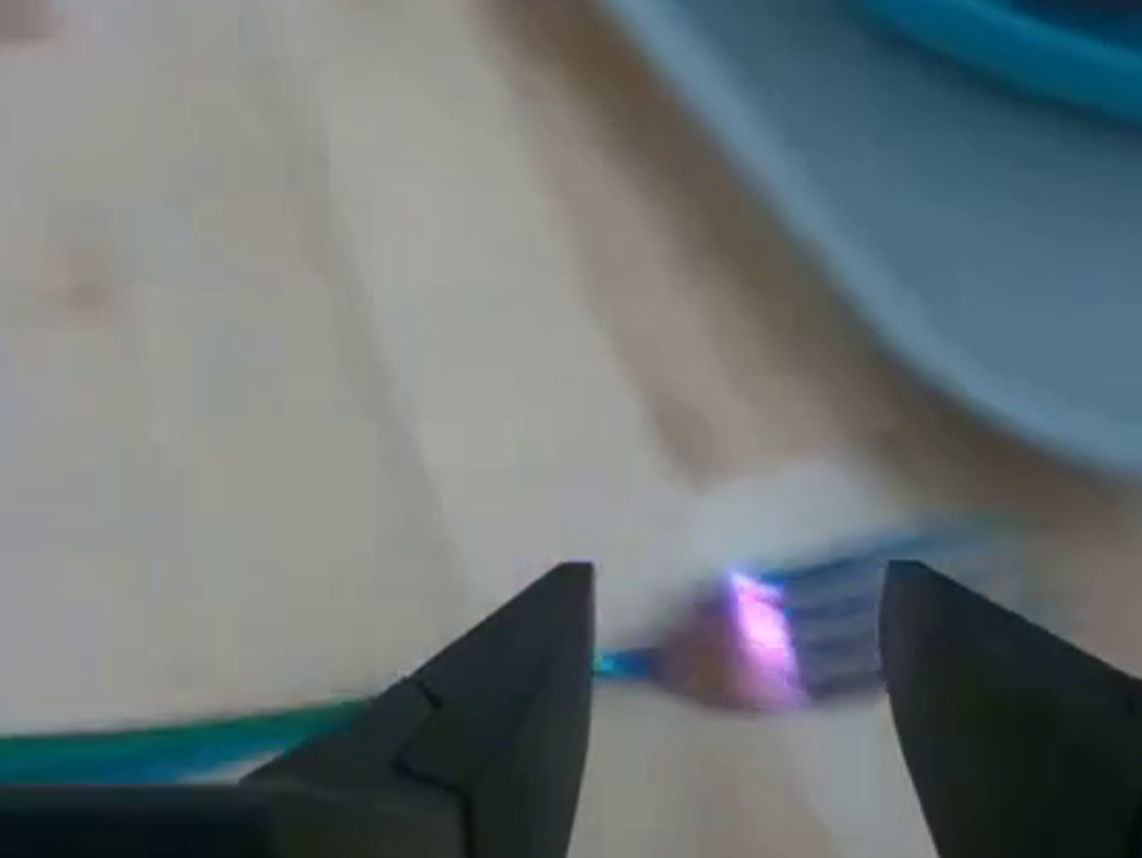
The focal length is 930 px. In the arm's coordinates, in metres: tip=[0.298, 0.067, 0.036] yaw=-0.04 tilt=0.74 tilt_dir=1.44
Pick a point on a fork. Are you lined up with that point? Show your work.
Fork: at (771, 646)
Going straight down, the gripper lands at: (681, 661)
Error right in the picture ≈ 0.016 m
Error up in the picture ≈ 0.003 m
Picture right, in the arm's axes = (cos(yaw), sin(yaw)) = (cos(-0.04), sin(-0.04)) = (0.999, -0.040)
Picture up, in the arm's axes = (-sin(yaw), cos(yaw)) = (0.040, 0.999)
Move = error right × picture right + error up × picture up = 0.016 × (0.999, -0.040) + 0.003 × (0.040, 0.999) = (0.016, 0.002) m
New position = tip + move = (0.298, 0.067) + (0.016, 0.002) = (0.314, 0.069) m
Length of the move = √(0.016² + 0.002²) = 0.016 m
Lined up (within 0.02 m)? 0.016 < 0.02, so yes
